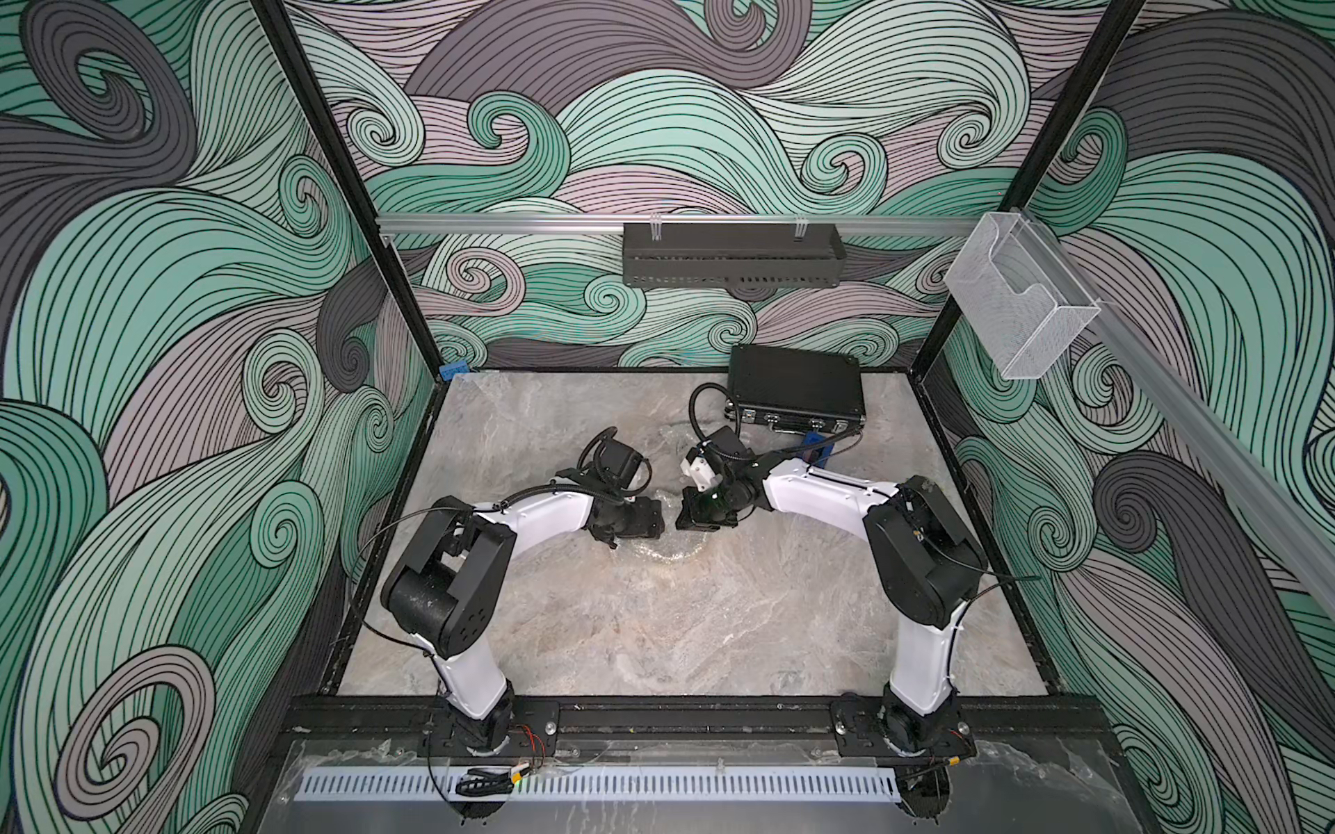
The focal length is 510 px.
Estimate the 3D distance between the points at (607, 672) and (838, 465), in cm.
61.1
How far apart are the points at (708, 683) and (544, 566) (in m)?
0.343
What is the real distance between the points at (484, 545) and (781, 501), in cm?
38.1
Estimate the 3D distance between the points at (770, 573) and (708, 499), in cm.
21.0
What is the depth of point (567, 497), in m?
0.632
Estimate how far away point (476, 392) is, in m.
1.198
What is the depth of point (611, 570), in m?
0.913
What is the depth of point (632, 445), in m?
1.090
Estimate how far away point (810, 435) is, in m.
1.078
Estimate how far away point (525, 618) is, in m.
0.859
